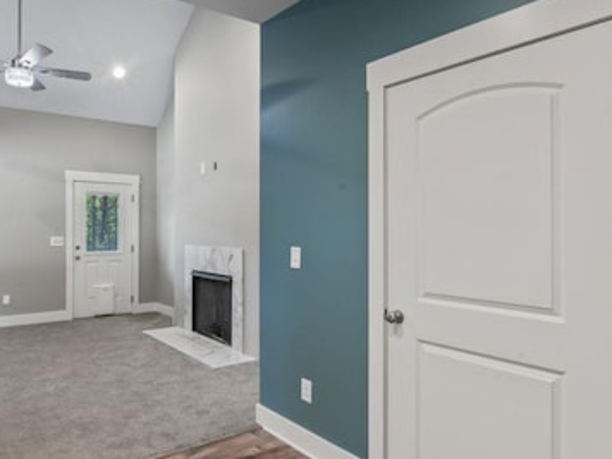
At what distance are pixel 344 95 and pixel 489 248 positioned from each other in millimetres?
1052

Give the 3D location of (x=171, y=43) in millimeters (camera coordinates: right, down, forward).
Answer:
(-1799, -2446, 5812)

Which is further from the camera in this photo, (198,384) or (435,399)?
(198,384)

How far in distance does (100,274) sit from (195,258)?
1984 mm

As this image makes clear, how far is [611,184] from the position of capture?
5.39 ft

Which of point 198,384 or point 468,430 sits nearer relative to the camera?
point 468,430

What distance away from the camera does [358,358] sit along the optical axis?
7.94 ft

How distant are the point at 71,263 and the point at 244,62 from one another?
375 centimetres

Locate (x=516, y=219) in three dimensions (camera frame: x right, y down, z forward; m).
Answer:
(0.75, -0.04, 1.86)

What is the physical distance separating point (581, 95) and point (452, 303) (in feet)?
2.90

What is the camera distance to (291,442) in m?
2.79

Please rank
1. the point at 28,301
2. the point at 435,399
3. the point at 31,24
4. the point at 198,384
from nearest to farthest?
the point at 435,399 < the point at 198,384 < the point at 31,24 < the point at 28,301

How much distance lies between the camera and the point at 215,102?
5145 mm

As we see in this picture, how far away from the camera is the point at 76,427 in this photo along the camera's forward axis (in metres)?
2.84

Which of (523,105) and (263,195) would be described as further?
(263,195)

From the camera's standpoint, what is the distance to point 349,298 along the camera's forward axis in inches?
96.6

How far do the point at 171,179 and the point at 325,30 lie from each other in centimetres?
479

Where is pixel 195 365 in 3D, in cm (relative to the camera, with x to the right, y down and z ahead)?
(-108, 129, 429)

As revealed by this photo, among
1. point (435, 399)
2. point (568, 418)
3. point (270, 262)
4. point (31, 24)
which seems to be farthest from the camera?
point (31, 24)

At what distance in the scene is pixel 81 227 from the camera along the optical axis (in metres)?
6.22

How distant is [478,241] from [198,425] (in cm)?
213

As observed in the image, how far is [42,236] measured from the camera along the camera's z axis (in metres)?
5.86

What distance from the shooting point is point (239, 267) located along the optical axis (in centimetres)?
477
